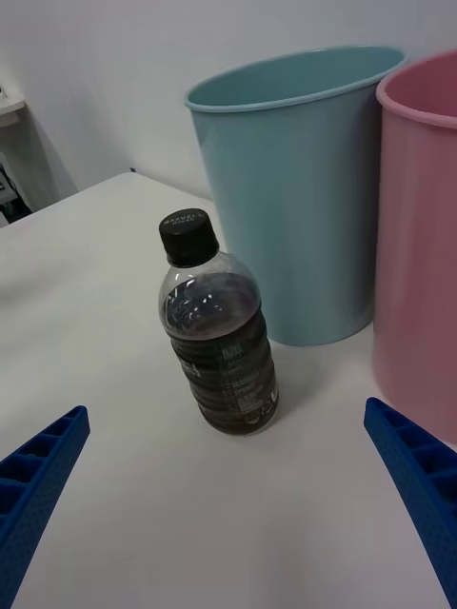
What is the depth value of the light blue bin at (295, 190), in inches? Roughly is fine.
approx. 10 inches
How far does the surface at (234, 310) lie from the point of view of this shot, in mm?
approx. 227 millimeters
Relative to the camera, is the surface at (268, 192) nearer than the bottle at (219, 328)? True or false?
false
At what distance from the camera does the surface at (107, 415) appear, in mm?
approx. 350 millimeters
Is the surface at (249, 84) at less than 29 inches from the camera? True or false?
true
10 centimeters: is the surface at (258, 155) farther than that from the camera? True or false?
true
